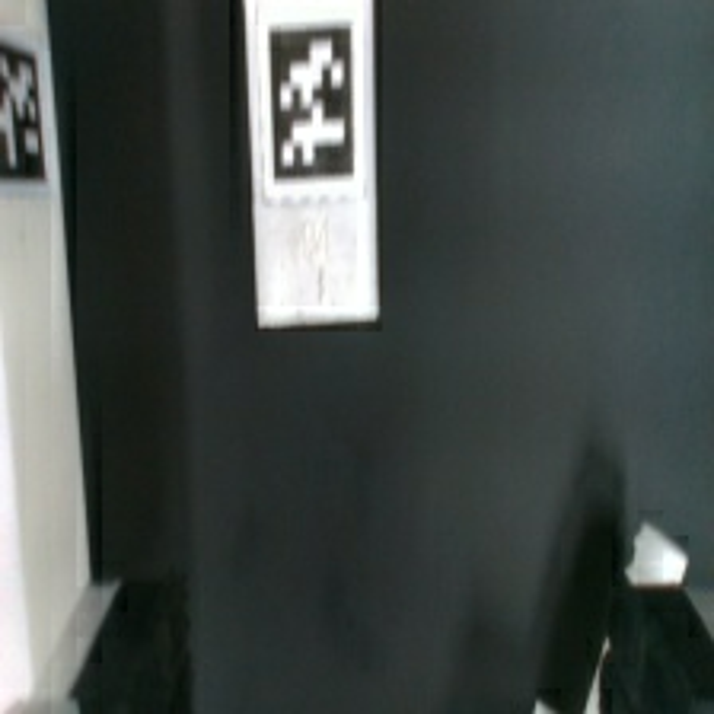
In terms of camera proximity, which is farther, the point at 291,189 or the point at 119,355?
the point at 119,355

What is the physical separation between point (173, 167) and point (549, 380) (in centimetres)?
12.1

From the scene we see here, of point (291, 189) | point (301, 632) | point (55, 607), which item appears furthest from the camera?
point (301, 632)

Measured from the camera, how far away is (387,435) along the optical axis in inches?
6.26

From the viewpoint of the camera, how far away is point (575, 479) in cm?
16.0

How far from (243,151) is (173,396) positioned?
0.159ft

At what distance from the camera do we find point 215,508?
0.161 metres

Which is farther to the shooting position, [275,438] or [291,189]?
[275,438]

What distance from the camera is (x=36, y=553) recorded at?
0.137 meters

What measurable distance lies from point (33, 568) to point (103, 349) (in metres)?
0.040

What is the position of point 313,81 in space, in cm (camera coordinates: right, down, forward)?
(-1.2, -3.6, 12.1)

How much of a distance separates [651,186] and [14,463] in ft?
0.602

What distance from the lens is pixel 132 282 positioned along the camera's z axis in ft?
0.508

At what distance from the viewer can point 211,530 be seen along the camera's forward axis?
16.2 centimetres

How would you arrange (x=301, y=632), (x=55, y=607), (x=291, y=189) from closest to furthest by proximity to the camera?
(x=291, y=189) < (x=55, y=607) < (x=301, y=632)

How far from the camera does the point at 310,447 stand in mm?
160

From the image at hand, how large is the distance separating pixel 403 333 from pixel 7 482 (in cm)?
10.9

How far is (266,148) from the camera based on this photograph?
122mm

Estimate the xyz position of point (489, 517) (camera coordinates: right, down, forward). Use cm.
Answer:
(4.1, 3.0, 16.1)

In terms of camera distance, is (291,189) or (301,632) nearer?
(291,189)

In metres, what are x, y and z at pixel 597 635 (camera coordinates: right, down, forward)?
(0.077, 0.052, 0.164)

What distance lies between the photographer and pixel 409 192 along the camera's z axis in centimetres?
15.2

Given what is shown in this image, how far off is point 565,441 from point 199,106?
0.126 meters
